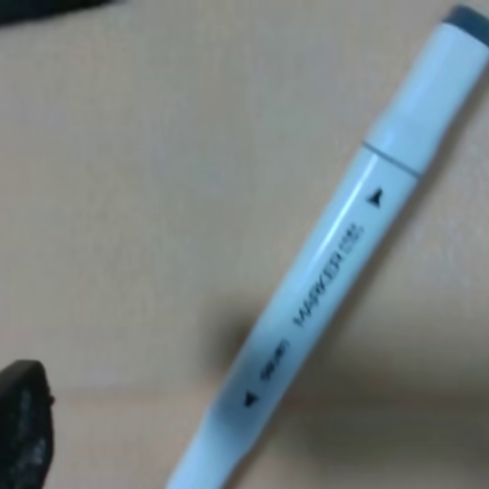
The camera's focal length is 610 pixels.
fingertips to the pen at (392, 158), forward component along the gripper's pointing direction only? Use a full sentence.

The fingertips would come level with the pen after a forward move of 1.7 in.

Lateral offset, tool tip to the pen? Use a full sentence.

The lateral move that lines the hand up with the pen is 1.1 in to the right.

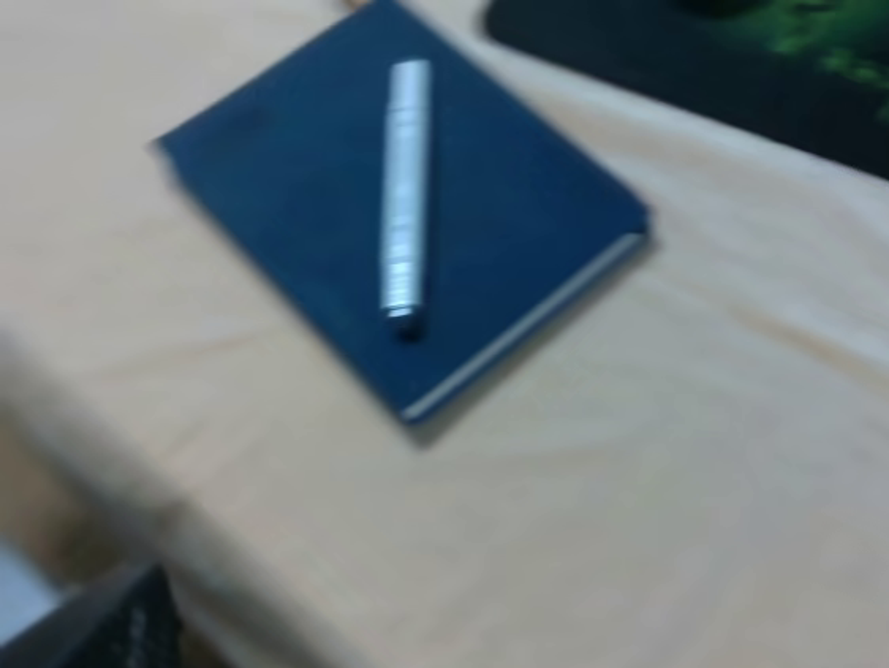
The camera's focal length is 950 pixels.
fingertips to the pen, forward component along the gripper's pointing direction only? Use a full sentence.

The fingertips would come level with the pen after a forward move of 14.0 in.

Lateral offset, tool tip to the pen? Use a full sentence.

The lateral move that lines the hand up with the pen is 1.9 in to the left.

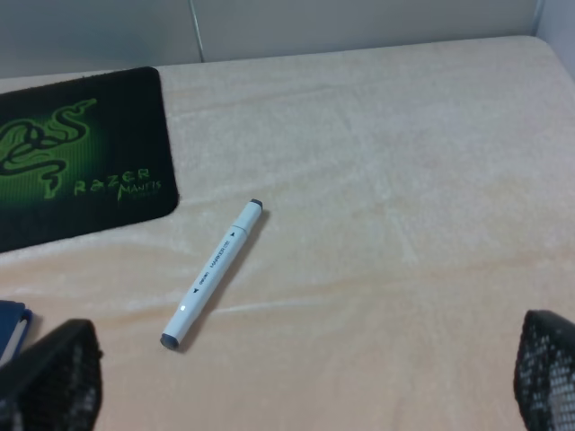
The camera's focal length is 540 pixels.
fingertips to the pen, forward component along the gripper's pointing direction only? Use a full sentence.

The fingertips would come level with the pen after a forward move of 9.9 in.

Lateral offset, tool tip to the pen? Use a full sentence.

The lateral move that lines the hand up with the pen is 2.9 in to the left.

